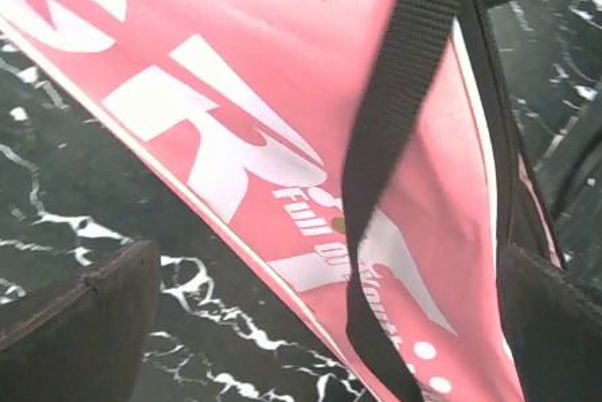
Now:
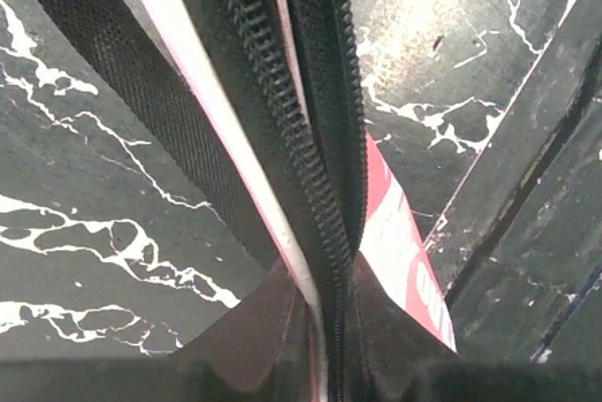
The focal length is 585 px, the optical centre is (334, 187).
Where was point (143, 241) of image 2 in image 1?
[202, 279]
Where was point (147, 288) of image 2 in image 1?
[193, 319]
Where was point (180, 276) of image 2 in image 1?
[226, 313]
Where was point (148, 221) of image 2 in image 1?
[210, 262]
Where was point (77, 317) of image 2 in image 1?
hidden
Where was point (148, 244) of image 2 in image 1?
[206, 281]
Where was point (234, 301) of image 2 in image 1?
[265, 341]
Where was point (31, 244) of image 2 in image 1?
hidden
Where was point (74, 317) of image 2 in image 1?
hidden
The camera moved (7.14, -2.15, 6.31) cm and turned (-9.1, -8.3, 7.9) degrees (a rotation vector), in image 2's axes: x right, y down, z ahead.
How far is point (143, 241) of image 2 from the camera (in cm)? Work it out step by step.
Same point in image 1: (202, 279)
Lens distortion: small
Without the rotation = (202, 279) rotated by (9.1, 8.3, -7.9) degrees = (297, 195)
Shift in x = 297 - 143 = 154 px
Pixels from centre = 297 - 334 = -37 px
Depth = (focal length * move right - pixels from centre * move ahead) / shift = (585 * 7.14 - (-37) * 6.31) / 154 = (4176.9 - (-233.47)) / 154 = 4410.37 / 154 = 28.6 cm
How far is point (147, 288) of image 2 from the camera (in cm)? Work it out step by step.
Same point in image 1: (193, 319)
Lens distortion: small
Without the rotation = (193, 319) rotated by (9.1, 8.3, -7.9) degrees = (295, 234)
Shift in x = 295 - 147 = 148 px
Pixels from centre = 295 - 334 = -39 px
Depth = (focal length * move right - pixels from centre * move ahead) / shift = (585 * 7.14 - (-39) * 6.31) / 148 = (4176.9 - (-246.09)) / 148 = 4422.99 / 148 = 29.9 cm
